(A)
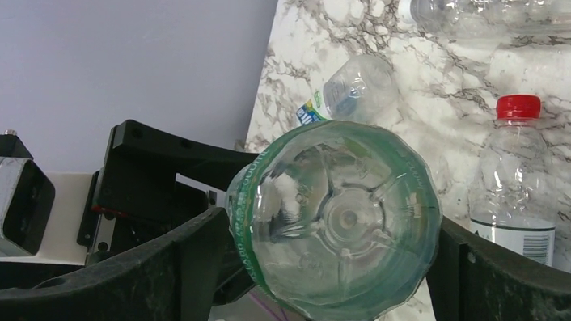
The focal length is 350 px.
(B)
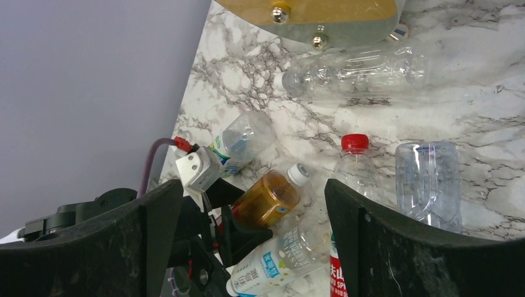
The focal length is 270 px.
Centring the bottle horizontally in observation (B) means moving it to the left.
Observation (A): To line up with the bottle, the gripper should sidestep right.
